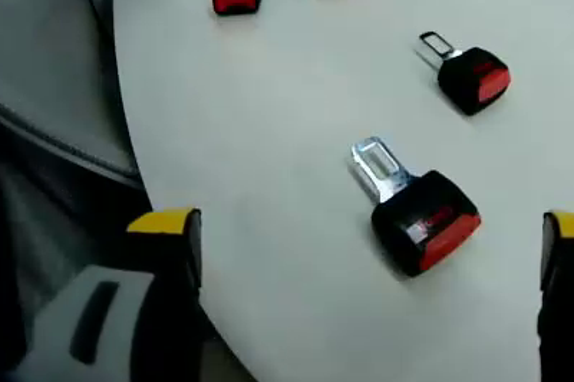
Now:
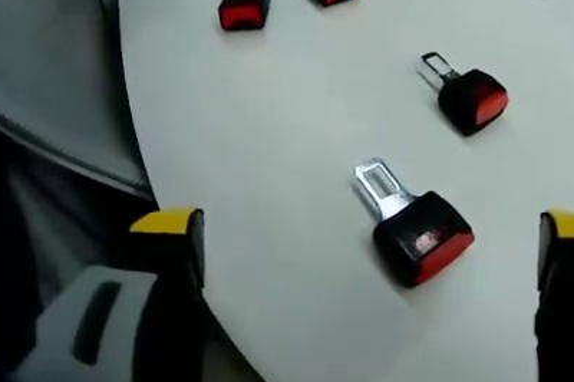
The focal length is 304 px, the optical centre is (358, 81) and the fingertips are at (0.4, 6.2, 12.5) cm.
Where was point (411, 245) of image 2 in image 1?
[413, 229]
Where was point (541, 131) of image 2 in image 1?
[545, 109]
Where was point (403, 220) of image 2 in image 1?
[404, 202]
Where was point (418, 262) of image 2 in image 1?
[421, 247]
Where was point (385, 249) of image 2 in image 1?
[385, 234]
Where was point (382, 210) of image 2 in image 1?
[380, 192]
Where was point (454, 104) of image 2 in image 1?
[454, 82]
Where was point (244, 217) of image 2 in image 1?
[238, 207]
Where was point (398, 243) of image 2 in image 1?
[399, 227]
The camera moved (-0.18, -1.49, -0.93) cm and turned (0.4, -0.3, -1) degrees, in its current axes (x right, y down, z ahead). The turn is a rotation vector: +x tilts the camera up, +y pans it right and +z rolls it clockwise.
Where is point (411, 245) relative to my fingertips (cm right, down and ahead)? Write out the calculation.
Match in image 1: (413, 229)
Lens distortion: too large to triangulate
Depth: about 14.9 cm
Right of the camera: about 3.0 cm
Down from the camera: about 9.0 cm
Offset = (right, down, depth) - fingertips = (3.0, 9.0, 14.9) - (0.4, 6.2, 12.5) = (2.6, 2.8, 2.4) cm
Is that point where the fingertips would close? no
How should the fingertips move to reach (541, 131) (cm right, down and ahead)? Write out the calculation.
Match in image 1: (545, 109)
Lens distortion: too large to triangulate
Depth: about 24.6 cm
Right of the camera: about 17.3 cm
Down from the camera: about 4.7 cm
Offset = (right, down, depth) - fingertips = (17.3, 4.7, 24.6) - (0.4, 6.2, 12.5) = (16.9, -1.5, 12.1) cm
Is that point where the fingertips would close? no
